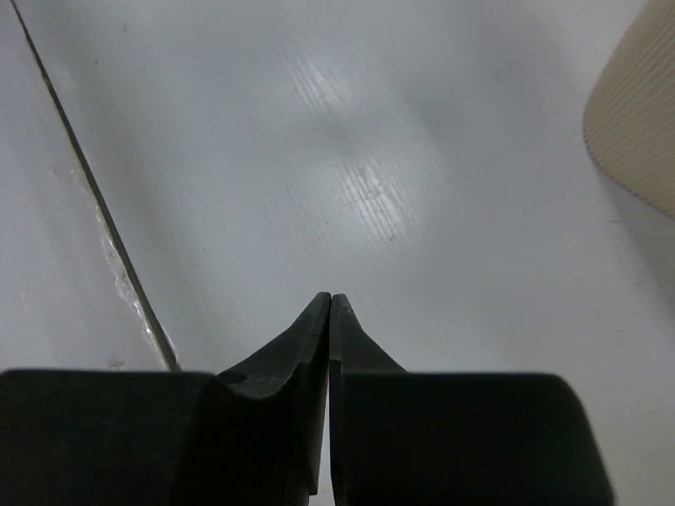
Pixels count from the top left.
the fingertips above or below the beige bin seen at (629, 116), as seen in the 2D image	below
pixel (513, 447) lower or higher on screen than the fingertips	lower
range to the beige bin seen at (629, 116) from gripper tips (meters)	0.22
